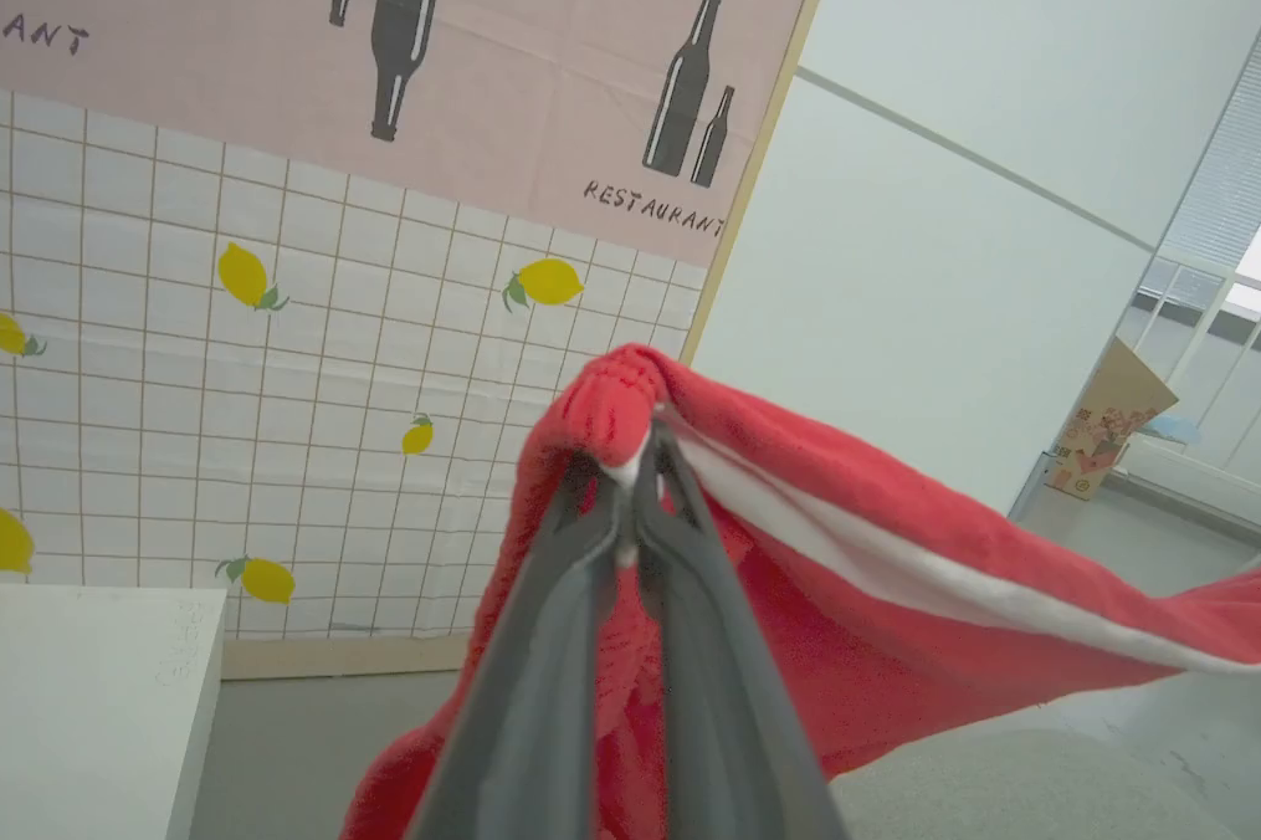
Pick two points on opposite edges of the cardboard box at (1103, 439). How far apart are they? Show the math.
Real size: about 57.4 cm
Edges: (1072, 494), (1147, 366)
Size in pixels = sqrt((1147 - 1072)^2 + (494 - 366)^2) = 148 px
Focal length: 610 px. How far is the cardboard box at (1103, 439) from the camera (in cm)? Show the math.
Distance = focal length * real size / size in pixels = 610 * 57.4 / 148 = 236.6 cm
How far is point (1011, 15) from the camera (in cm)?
89.7
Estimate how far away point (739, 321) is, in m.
0.905
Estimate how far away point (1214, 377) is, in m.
2.691
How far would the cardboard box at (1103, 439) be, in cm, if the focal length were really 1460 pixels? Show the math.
Distance = focal length * real size / size in pixels = 1460 * 57.4 / 148 = 566.2 cm
